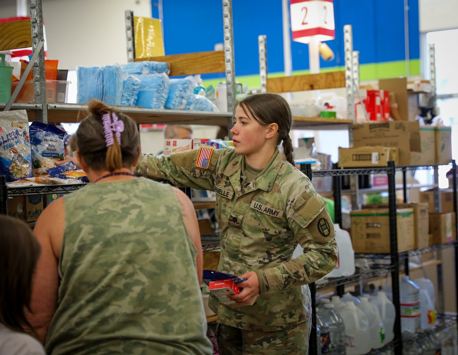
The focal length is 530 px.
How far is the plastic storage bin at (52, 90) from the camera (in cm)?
235.4
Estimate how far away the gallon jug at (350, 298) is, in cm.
380.1
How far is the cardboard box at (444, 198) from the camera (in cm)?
494.1
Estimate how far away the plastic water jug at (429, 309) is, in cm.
447.7
